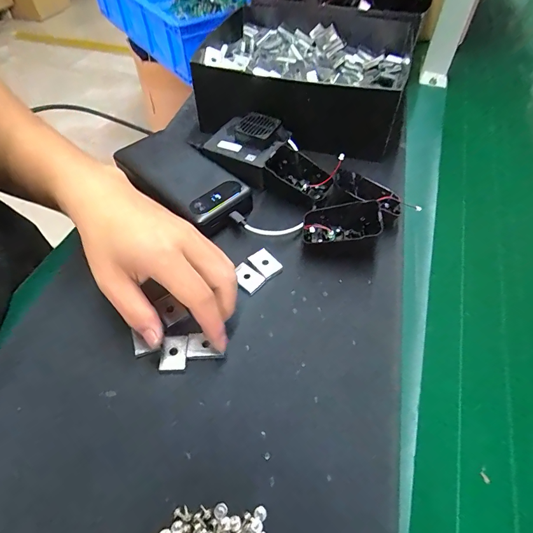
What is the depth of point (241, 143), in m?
0.380
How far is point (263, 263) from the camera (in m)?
0.322
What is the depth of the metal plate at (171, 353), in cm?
27.4
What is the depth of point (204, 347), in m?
0.274
